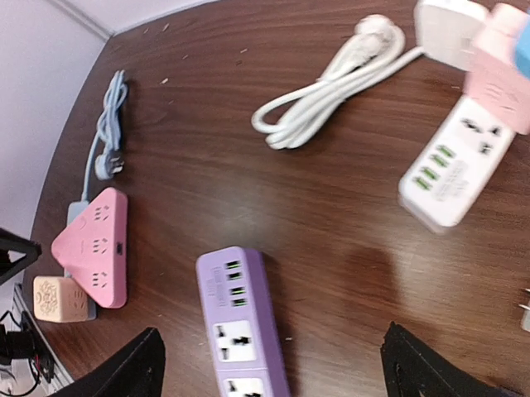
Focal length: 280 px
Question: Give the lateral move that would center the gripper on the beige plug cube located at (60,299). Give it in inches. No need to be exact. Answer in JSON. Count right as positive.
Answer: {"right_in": -10}

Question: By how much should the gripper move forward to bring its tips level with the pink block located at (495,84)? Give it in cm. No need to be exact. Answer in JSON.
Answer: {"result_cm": 9}

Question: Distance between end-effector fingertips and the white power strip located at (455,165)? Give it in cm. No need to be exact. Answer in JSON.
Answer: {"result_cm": 17}

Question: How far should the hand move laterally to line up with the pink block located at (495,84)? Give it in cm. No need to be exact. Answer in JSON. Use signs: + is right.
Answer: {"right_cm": 15}

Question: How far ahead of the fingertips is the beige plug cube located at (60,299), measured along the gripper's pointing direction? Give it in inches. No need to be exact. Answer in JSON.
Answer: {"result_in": 5}

